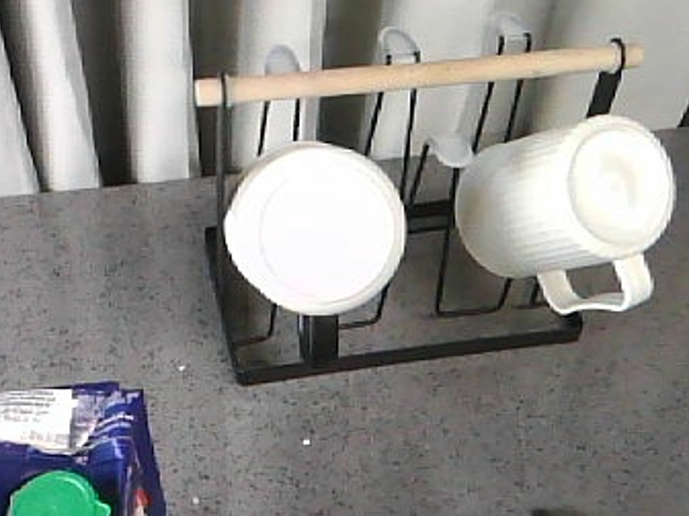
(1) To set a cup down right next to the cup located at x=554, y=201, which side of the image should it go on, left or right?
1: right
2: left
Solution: 1: right
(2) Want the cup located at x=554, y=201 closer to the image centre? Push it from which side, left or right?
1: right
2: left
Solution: 1: right
